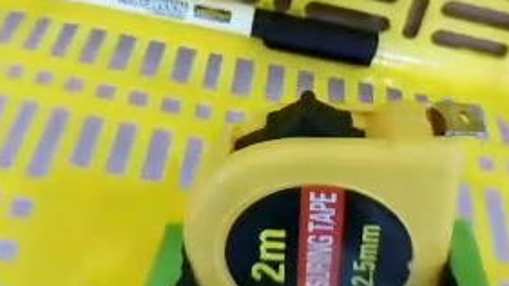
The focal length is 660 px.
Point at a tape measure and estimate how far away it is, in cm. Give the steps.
Pixel: (319, 219)
Edge pixels: (190, 209), (451, 229)
Span in pixels = √((451 − 190)² + (229 − 209)²) = 262 px
Physical span ≈ 4.9 cm
Depth = focal length × physical span / span in pixels = 660 × 4.9 / 262 = 12.3 cm
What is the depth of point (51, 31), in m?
0.244
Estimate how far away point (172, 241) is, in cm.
13.0
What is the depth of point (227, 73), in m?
0.248
